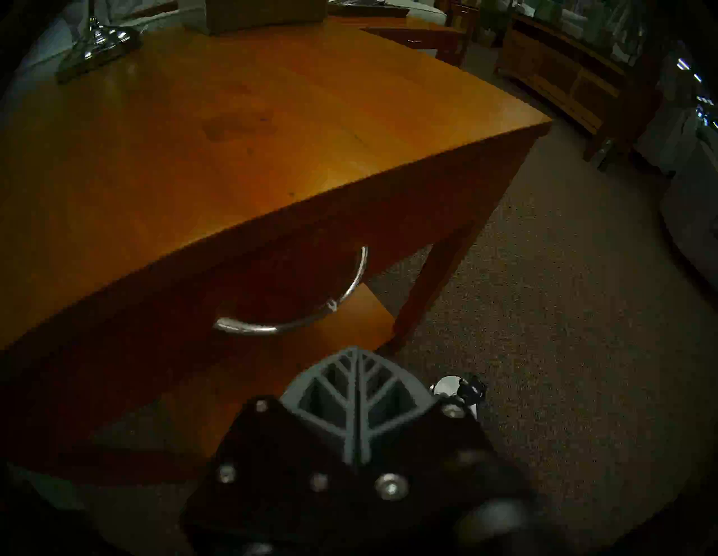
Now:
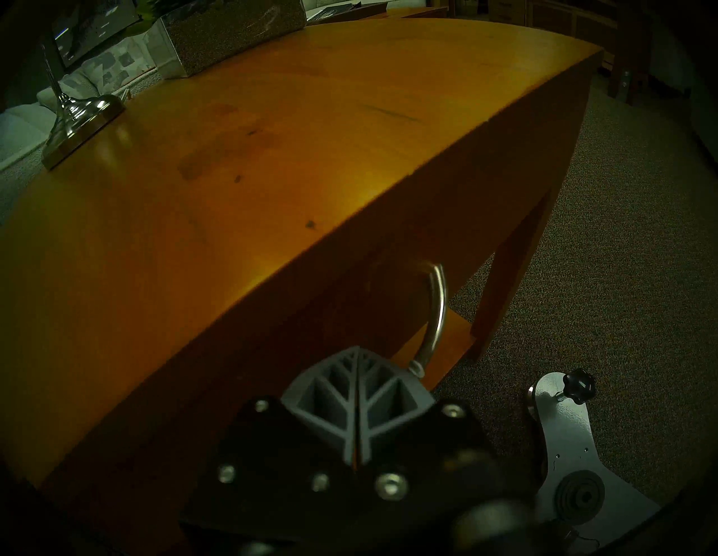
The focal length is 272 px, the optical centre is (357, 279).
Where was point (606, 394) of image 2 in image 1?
[499, 409]
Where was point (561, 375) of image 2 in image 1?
[458, 378]
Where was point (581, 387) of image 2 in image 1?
[473, 391]
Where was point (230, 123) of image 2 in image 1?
[246, 103]
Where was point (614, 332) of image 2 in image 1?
[517, 359]
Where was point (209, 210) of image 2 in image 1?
[228, 165]
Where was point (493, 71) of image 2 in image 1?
[439, 125]
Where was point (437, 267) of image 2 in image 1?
[364, 247]
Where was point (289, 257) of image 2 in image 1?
[276, 206]
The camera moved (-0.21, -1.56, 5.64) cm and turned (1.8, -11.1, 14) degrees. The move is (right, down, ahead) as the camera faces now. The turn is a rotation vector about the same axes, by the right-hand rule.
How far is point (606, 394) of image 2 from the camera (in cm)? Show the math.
Same point in image 1: (499, 409)
Lens distortion: too large to triangulate
Estimated depth ≈ 51.1 cm
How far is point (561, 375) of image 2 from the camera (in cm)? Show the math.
Same point in image 1: (458, 378)
Lens distortion: too large to triangulate
Estimated depth ≈ 48.0 cm
